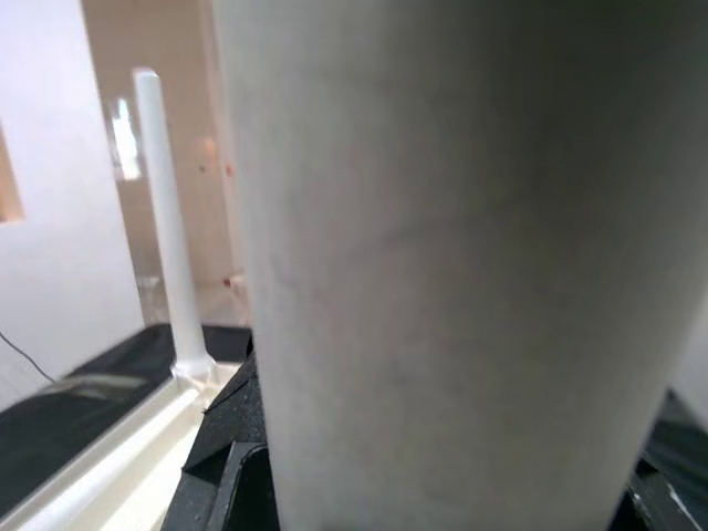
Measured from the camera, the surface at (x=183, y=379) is 0.559m away.
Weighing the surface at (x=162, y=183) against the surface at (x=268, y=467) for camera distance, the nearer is the surface at (x=268, y=467).
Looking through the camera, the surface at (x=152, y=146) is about 0.504m away.
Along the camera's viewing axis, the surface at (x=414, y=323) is 0.048m out.
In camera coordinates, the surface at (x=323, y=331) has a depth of 0.052m.
